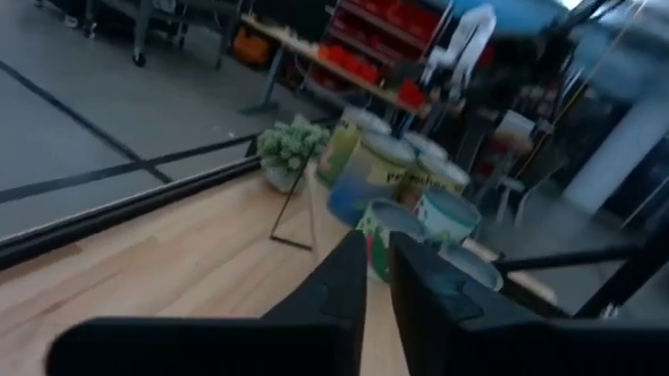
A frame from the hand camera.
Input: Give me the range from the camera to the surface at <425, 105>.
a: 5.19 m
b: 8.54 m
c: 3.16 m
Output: c
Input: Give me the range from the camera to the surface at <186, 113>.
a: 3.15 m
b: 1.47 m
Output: a
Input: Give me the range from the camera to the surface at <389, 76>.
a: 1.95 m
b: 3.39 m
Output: b
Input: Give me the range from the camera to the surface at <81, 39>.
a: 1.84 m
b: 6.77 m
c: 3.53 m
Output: c
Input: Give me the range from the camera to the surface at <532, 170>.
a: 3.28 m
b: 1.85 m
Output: a
